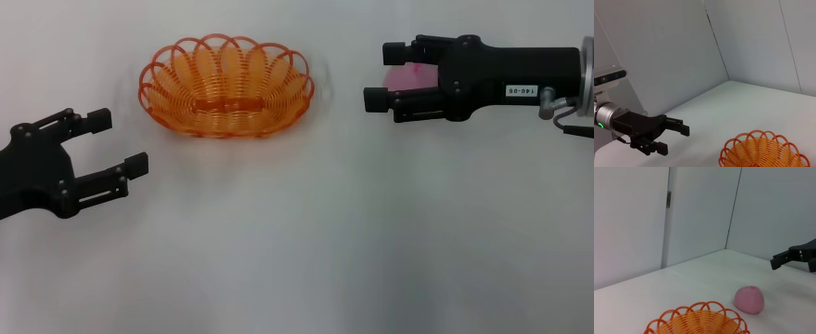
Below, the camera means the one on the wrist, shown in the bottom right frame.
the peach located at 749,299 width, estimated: 6.5 cm
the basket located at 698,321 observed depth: 36.3 cm
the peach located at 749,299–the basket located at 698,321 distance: 13.1 cm
